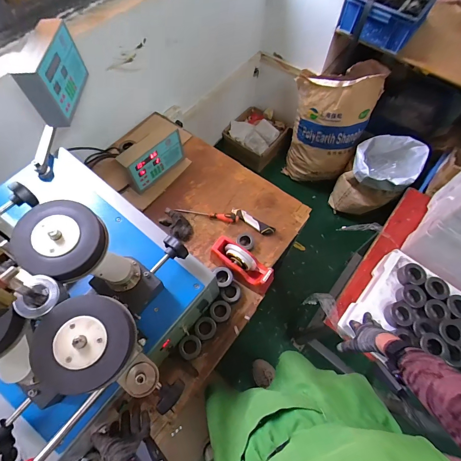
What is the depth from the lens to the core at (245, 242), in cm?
90.3
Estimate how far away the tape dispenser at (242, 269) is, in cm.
84.9
